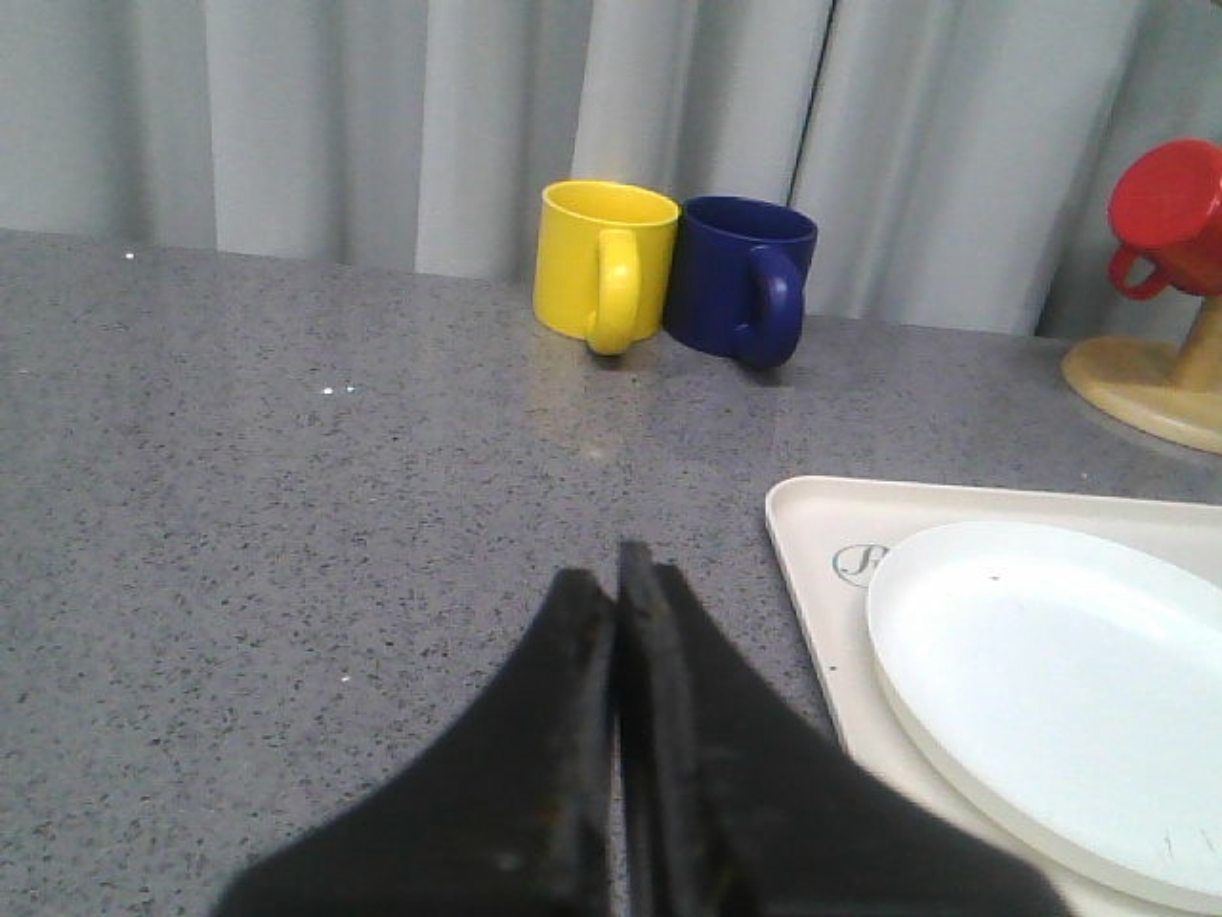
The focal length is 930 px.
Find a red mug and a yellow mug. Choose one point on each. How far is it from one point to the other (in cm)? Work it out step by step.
Red mug: pixel (1165, 211), depth ~ 52.3 cm
Yellow mug: pixel (604, 230), depth ~ 56.0 cm
Difference in the image plane ~ 31.1 cm
Depth difference = 56.0 - 52.3 = 3.7 cm
Straight-line distance = sqrt(difference in the image plane**2 + depth difference**2) = sqrt(31.1**2 + 3.7**2) = 31.3 cm
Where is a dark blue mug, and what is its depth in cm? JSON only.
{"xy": [736, 304], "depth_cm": 58.3}
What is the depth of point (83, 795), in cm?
27.7
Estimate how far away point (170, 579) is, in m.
0.359
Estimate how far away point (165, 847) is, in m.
0.266
